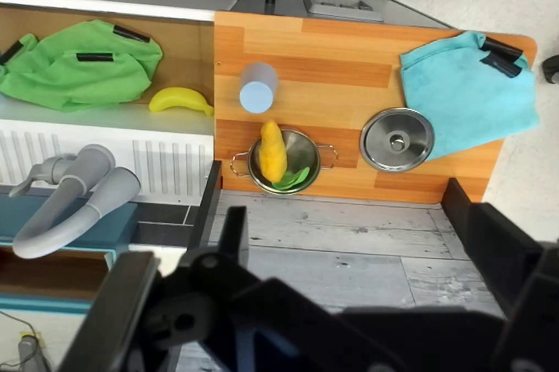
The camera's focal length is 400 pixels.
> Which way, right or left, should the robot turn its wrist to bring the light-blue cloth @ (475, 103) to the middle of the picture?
right
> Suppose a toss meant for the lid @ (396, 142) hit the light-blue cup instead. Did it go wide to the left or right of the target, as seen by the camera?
left
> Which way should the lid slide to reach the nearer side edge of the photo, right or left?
right
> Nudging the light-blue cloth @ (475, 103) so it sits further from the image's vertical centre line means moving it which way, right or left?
right
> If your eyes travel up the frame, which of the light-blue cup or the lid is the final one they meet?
the light-blue cup
